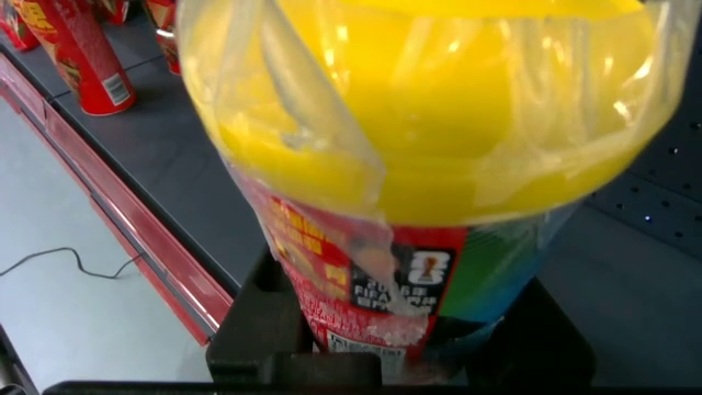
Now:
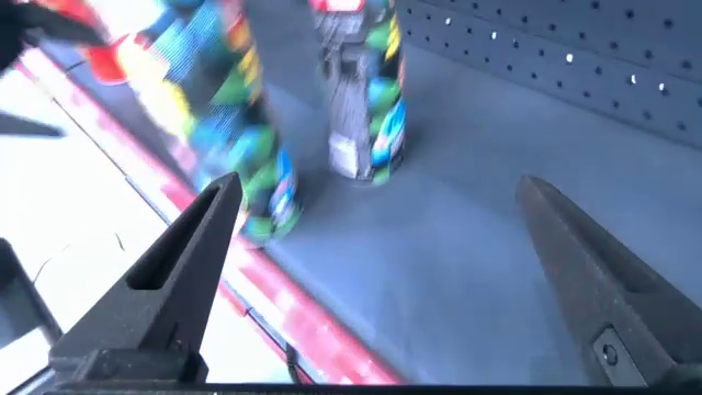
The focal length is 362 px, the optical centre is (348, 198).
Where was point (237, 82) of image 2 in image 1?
moved
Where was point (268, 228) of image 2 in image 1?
moved
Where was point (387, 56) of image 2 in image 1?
moved
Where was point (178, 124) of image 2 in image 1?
moved
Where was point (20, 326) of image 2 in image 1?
out of view
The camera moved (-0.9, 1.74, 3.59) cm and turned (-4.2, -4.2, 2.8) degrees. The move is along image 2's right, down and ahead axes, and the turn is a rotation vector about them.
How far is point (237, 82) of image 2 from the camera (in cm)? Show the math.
Same point in image 1: it moved, so can't triangulate
Estimated depth ≈ 17.1 cm
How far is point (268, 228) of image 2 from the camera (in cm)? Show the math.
Same point in image 1: it moved, so can't triangulate
Estimated depth ≈ 25.1 cm
